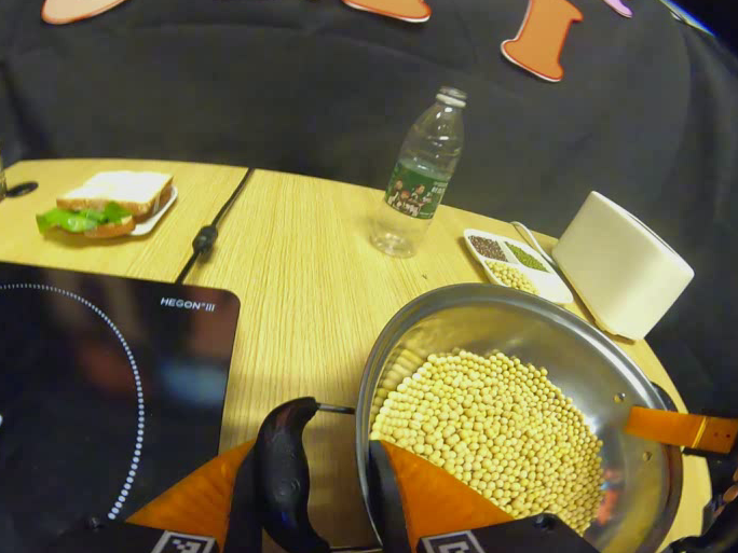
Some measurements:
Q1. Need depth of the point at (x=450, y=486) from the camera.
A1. approx. 0.098 meters

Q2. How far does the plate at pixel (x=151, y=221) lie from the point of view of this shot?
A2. approx. 0.307 meters

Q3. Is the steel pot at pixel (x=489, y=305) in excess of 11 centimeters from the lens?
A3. yes

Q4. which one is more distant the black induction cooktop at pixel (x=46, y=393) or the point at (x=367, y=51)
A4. the point at (x=367, y=51)

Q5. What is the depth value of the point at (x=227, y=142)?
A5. approx. 0.540 meters

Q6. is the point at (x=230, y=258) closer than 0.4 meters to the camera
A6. yes

